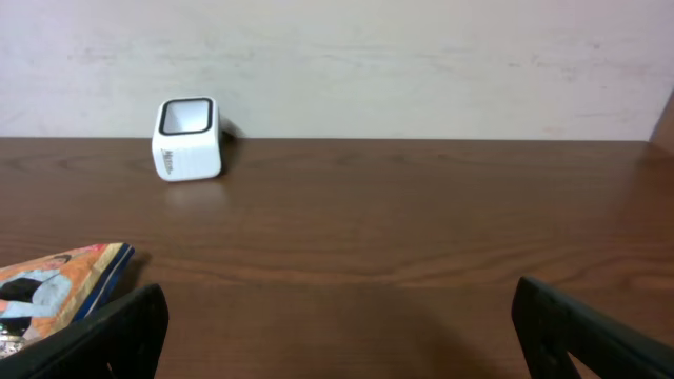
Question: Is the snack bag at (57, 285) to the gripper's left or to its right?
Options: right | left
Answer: left

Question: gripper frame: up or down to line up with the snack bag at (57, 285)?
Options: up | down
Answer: down

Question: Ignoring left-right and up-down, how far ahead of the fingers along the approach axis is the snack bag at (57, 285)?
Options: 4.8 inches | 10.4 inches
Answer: 4.8 inches

